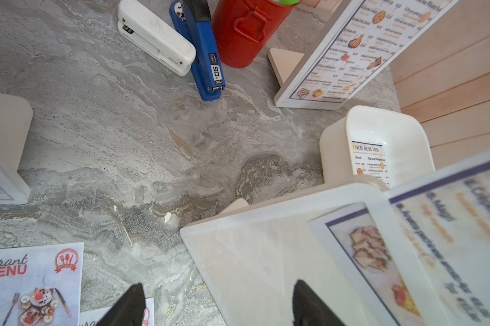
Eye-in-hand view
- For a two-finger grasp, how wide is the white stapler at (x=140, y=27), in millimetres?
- 44 mm
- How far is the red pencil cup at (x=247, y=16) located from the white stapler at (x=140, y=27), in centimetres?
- 13.2 cm
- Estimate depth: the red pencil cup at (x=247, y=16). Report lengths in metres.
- 0.259 m
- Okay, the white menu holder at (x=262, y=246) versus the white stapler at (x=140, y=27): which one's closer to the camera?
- the white menu holder
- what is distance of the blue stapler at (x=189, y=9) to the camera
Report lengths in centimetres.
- 28.0 cm
